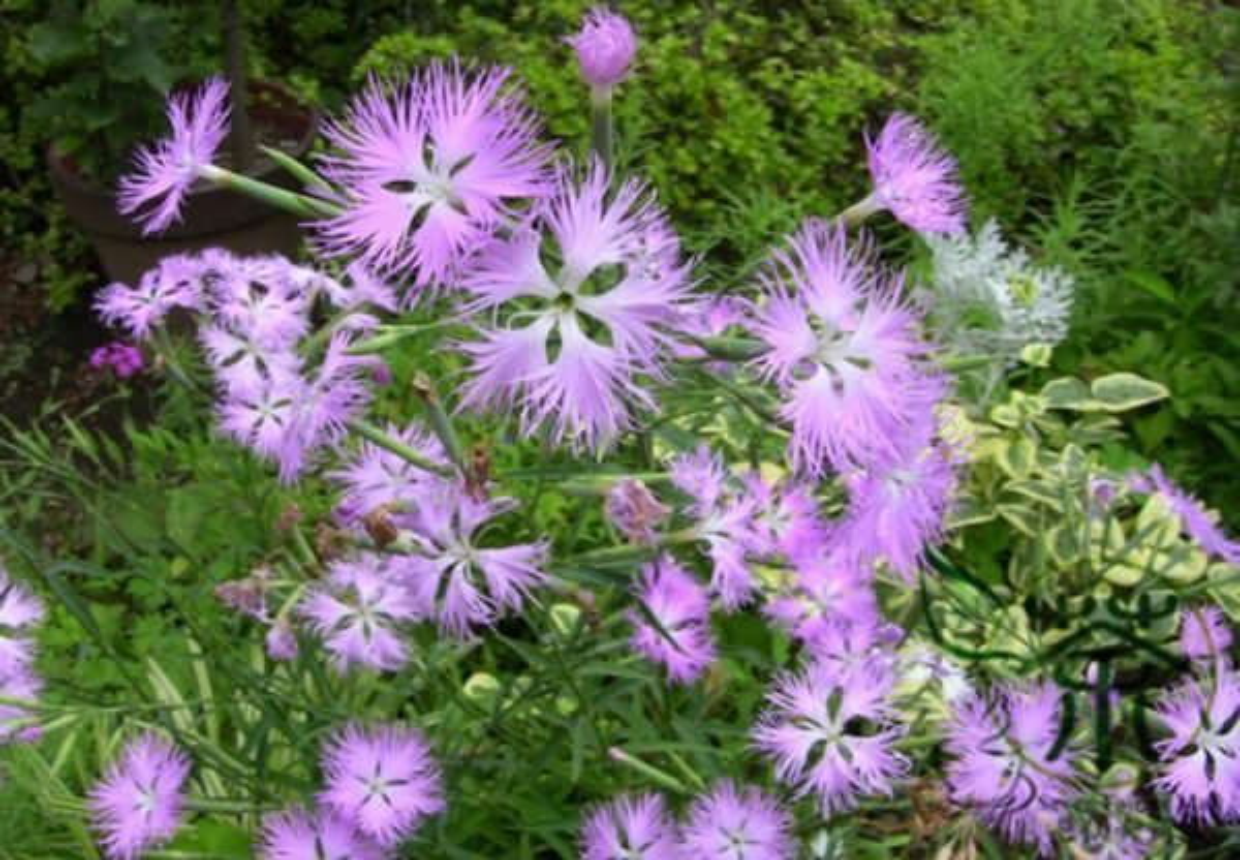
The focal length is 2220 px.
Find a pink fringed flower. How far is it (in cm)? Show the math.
Pixel: (577, 311)
Edge pixels: (532, 431), (625, 182)
Size in pixels = sqrt((625 - 532)^2 + (431 - 182)^2) = 266 px
Actual size: about 5.3 cm
Depth = focal length * actual size / size in pixels = 2220 * 5.3 / 266 = 44.2 cm
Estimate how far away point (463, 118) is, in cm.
44.0
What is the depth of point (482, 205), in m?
0.436
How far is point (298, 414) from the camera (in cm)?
51.0
